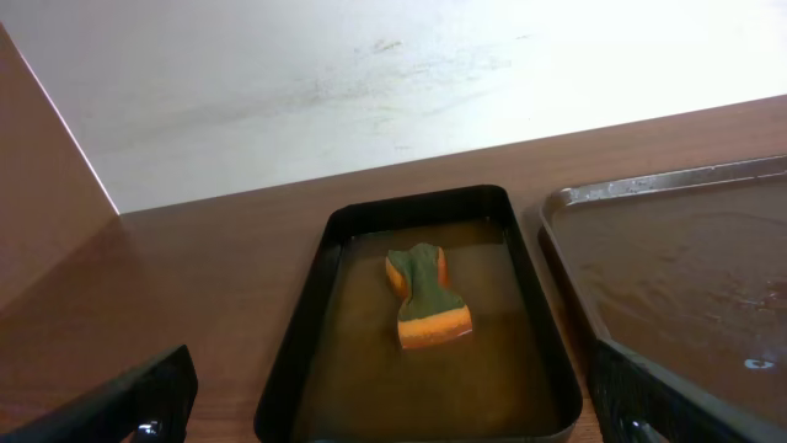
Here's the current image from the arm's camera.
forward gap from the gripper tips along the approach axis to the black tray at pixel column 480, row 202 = 321mm
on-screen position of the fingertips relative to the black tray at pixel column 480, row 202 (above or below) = below
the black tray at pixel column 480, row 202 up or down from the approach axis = down
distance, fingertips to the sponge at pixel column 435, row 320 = 208mm
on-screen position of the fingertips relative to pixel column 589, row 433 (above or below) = above
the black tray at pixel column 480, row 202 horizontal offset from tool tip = 90mm to the right
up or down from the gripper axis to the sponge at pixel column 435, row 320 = down
